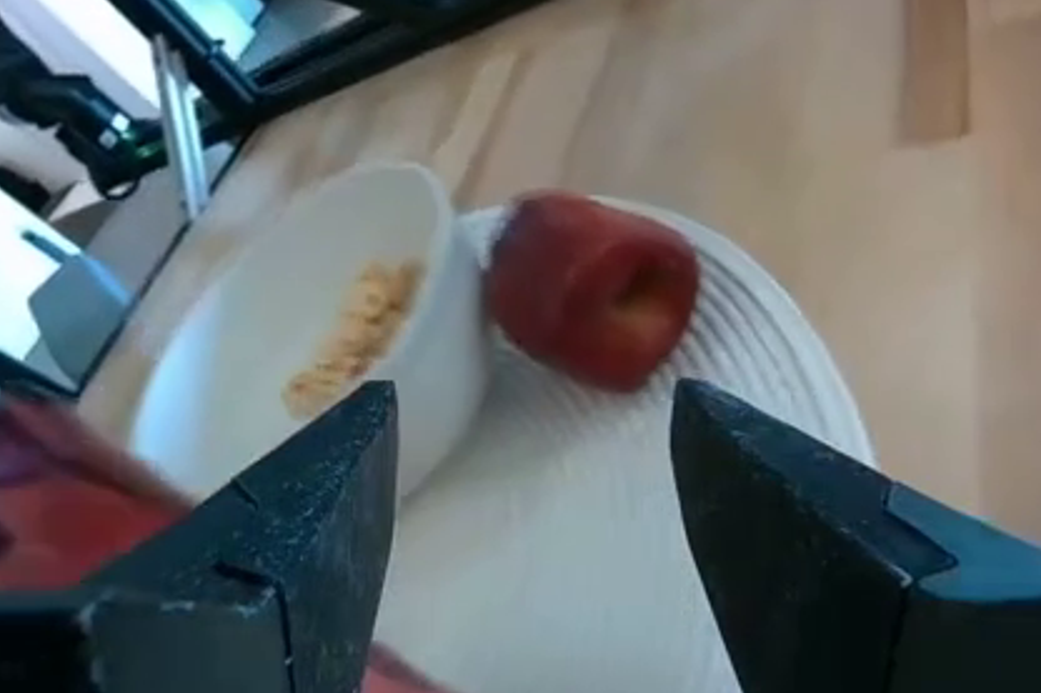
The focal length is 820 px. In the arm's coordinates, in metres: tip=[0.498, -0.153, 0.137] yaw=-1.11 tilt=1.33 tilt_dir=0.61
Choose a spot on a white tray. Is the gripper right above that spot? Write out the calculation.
White tray: at (544, 606)
Going straight down, the gripper lands: below the image
Error right in the image ≈ -0.069 m
Error up in the image ≈ 0.066 m
Image right, in the arm's axes = (cos(yaw), sin(yaw)) = (cos(-1.11), sin(-1.11)) = (0.445, -0.896)
Image up, in the arm's axes = (-sin(yaw), cos(yaw)) = (0.896, 0.445)
Move = error right × image right + error up × image up = -0.069 × (0.445, -0.896) + 0.066 × (0.896, 0.445) = (0.028, 0.091) m
Goal = tip + move = (0.498, -0.153) + (0.028, 0.091) = (0.526, -0.062) m
Distance to move = √(0.028² + 0.091²) = 0.095 m
Lined up (within 0.02 m)? 0.095 ≥ 0.02, so no
